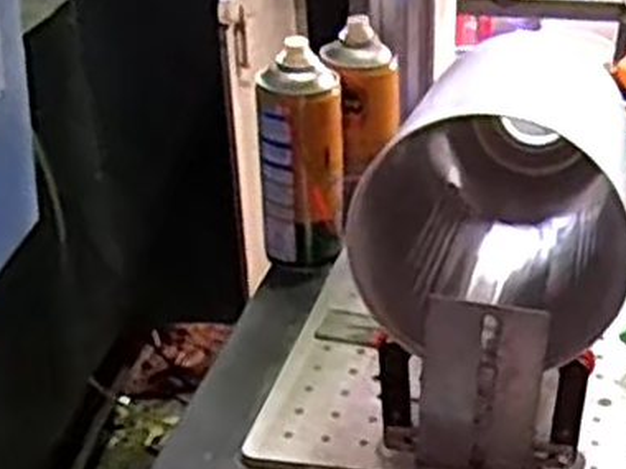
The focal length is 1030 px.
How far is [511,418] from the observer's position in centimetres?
60.3

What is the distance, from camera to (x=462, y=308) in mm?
581

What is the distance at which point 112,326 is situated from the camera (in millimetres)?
1960

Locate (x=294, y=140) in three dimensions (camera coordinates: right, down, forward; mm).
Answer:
(-10, -70, 811)

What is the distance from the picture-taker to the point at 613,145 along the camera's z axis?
0.629 metres

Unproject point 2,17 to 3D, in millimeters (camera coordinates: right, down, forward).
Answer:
(-212, -153, 809)

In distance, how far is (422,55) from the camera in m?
0.901

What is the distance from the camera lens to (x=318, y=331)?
0.786 meters

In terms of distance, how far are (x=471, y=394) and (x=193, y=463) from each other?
181 mm

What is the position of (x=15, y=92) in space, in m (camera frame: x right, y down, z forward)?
(-0.214, -0.104, 0.844)

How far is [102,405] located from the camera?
1.903 metres

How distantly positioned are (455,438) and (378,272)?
11.5 cm

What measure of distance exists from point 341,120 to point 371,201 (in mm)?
260

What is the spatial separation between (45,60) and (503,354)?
1192 millimetres

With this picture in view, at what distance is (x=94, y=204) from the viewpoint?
1.827 m

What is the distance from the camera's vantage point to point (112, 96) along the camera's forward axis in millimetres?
1742

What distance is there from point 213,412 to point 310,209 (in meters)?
0.211
